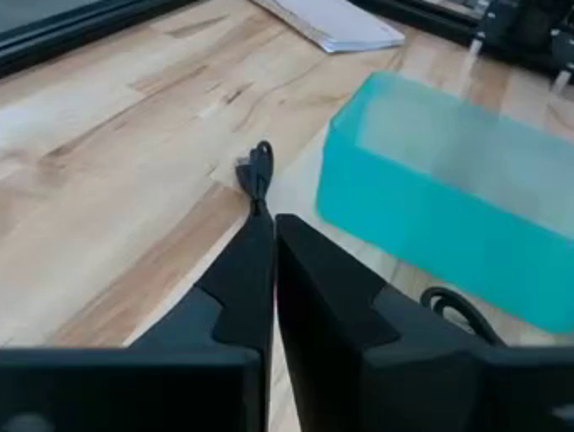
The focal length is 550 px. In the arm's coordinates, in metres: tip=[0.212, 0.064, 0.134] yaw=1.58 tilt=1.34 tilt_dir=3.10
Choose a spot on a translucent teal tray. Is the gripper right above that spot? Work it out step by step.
Translucent teal tray: pixel (558, 200)
Where the gripper would land: below the image
Gap right in the image: about 0.264 m
Gap up in the image: about 0.224 m
Image right, in the arm's axes = (cos(yaw), sin(yaw)) = (cos(1.58), sin(1.58)) = (-0.009, 1.000)
Image up, in the arm's axes = (-sin(yaw), cos(yaw)) = (-1.000, -0.009)
Move = gap right * image right + gap up * image up = 0.264 * (-0.009, 1.000) + 0.224 * (-1.000, -0.009) = (-0.226, 0.262) m
Goal = tip + move = (0.212, 0.064) + (-0.226, 0.262) = (-0.014, 0.326) m
Length of the move = sqrt((-0.226)^2 + 0.262^2) = 0.346 m
Lined up (within 0.02 m)? 0.346 >= 0.02, so no
